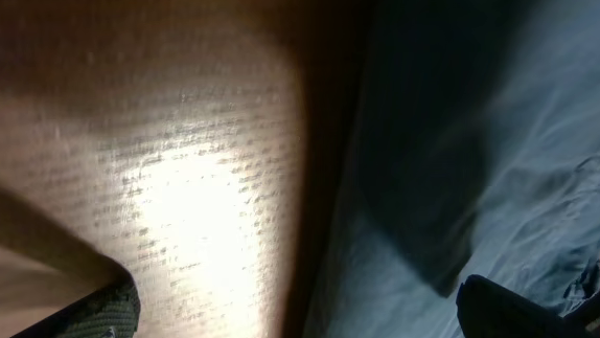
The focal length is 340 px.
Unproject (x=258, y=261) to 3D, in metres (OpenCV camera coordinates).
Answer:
(-0.014, 0.032, 0.118)

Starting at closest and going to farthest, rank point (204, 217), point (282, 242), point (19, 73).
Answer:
point (19, 73) → point (204, 217) → point (282, 242)

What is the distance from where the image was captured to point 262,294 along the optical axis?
0.421 feet

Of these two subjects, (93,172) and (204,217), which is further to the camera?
(204,217)

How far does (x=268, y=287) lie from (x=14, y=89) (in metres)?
0.097

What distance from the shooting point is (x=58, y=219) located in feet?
0.261

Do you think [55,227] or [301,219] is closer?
[55,227]

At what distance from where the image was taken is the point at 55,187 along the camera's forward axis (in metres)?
0.076

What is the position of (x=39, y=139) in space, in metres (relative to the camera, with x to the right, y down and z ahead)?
(-0.054, -0.006, 0.070)

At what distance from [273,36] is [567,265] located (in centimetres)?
23.1

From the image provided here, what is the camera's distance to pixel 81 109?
70mm

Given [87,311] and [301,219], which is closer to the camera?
[87,311]

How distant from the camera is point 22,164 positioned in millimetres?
70

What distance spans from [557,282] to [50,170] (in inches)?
10.56

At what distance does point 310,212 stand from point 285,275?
2.9cm

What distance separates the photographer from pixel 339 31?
88 millimetres

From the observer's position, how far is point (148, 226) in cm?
9.1

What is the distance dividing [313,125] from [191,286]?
0.065 metres

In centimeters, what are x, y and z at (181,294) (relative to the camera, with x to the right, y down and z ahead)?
(-3.9, 4.1, 11.0)

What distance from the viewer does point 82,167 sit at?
0.250ft

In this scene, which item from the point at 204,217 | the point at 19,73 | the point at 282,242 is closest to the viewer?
the point at 19,73

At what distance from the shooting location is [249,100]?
3.40 inches

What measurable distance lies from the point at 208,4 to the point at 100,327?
77 mm
